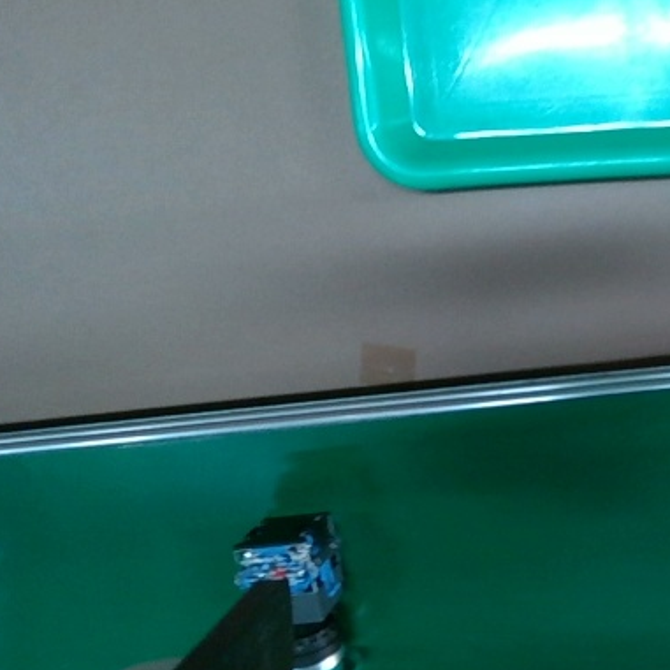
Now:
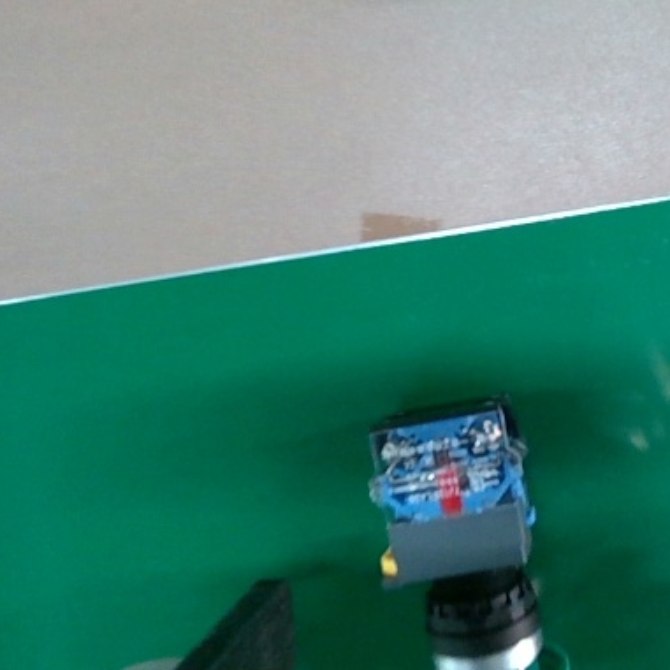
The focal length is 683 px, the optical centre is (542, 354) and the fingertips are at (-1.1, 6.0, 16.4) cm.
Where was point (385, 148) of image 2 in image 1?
[379, 302]
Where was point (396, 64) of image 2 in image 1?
[387, 244]
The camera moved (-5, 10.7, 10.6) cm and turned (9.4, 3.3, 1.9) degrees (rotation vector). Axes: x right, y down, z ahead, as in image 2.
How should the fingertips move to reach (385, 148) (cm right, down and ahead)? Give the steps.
In image 1: (379, 302)
Lens distortion: small
Corrected for the turn = (379, 302) rotated by (-9.4, -3.3, -1.9) degrees = (337, 421)
Disparity in y = 421 - 148 = 273 px
Pixels from centre = 421 - 354 = 67 px
Depth = (focal length · move down - pixels from centre · move ahead) / disparity = (683 · 10.7 - 67 · 10.6) / 273 = (7308.1 - 710.2) / 273 = 6597.9 / 273 = 24.2 cm
Right of the camera = (x - centre x) · depth / focal length = (385 - 542) · 24.2 / 683 = -5.6 cm
Down from the camera = (y - centre y) · depth / focal length = (148 - 354) · 24.2 / 683 = -7.3 cm
From the fingertips = (right, down, depth) - fingertips = (-5.6, -7.3, 24.2) - (-1.1, 6.0, 16.4) = (-4.5, -13.3, 7.8) cm
Is that point where the fingertips would close? no
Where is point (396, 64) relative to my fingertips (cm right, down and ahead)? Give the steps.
In image 1: (387, 244)
Lens distortion: small
Corrected for the turn = (387, 244) rotated by (-9.4, -3.3, -1.9) degrees = (345, 362)
Disparity in y = 362 - 64 = 298 px
Pixels from centre = 362 - 354 = 8 px
Depth = (focal length · move down - pixels from centre · move ahead) / disparity = (683 · 10.7 - 8 · 10.6) / 298 = (7308.1 - 84.8) / 298 = 7223.3 / 298 = 24.2 cm
Right of the camera = (x - centre x) · depth / focal length = (396 - 542) · 24.2 / 683 = -5.2 cm
Down from the camera = (y - centre y) · depth / focal length = (64 - 354) · 24.2 / 683 = -10.3 cm
From the fingertips = (right, down, depth) - fingertips = (-5.2, -10.3, 24.2) - (-1.1, 6.0, 16.4) = (-4.1, -16.3, 7.8) cm
Is that point where the fingertips would close? no
